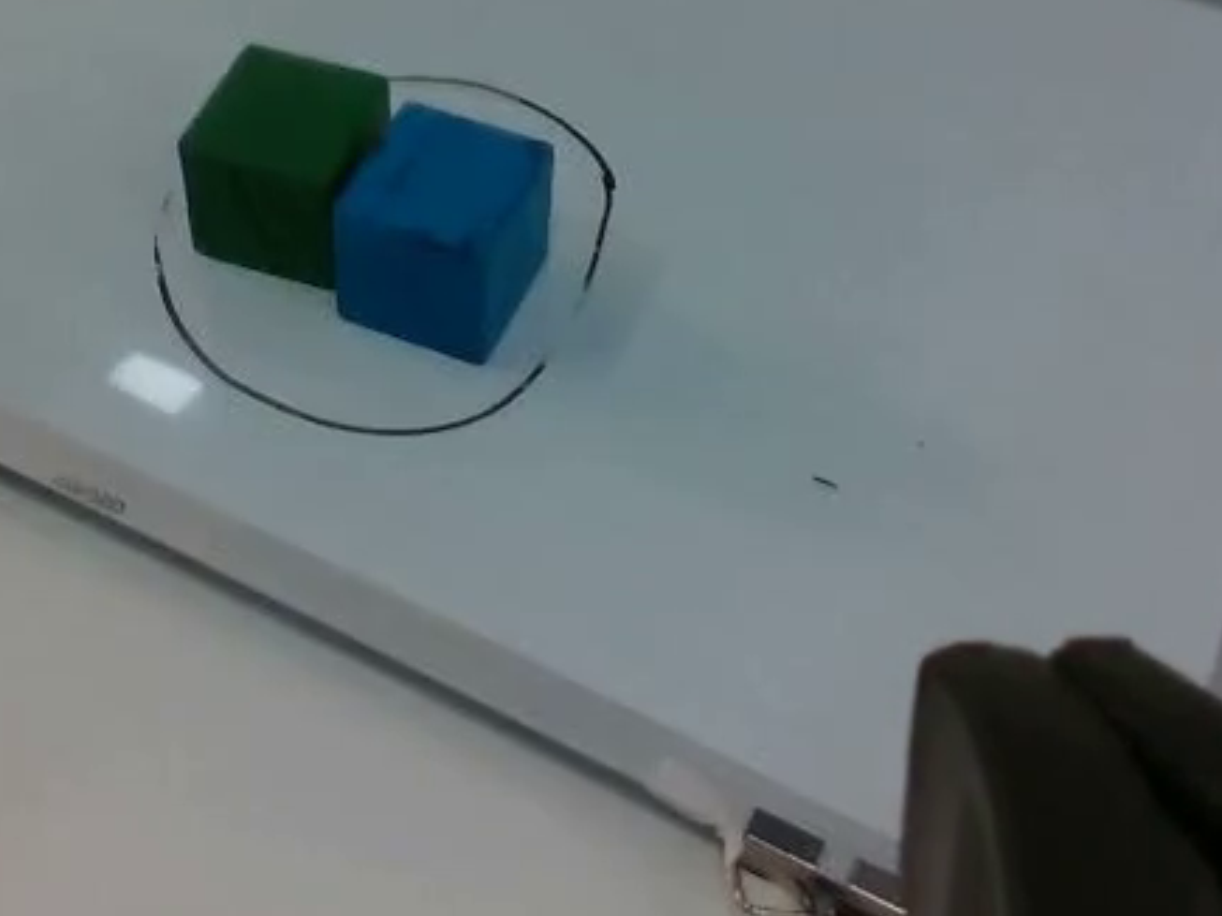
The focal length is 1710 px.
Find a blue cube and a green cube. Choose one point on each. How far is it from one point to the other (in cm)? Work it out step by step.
Blue cube: at (445, 226), depth ≈ 46.7 cm
Green cube: at (285, 158), depth ≈ 48.8 cm
Offset in the image plane ≈ 4.9 cm
Depth offset = 48.8 − 46.7 = 2.1 cm
Total distance = √(offset in the image plane² + depth offset²) = √(4.9² + 2.1²) = 5.3 cm
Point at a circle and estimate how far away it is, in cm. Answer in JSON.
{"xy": [330, 406], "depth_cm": 49.0}
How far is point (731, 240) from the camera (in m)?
0.533
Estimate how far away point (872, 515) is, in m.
0.460
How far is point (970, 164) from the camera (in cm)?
55.3
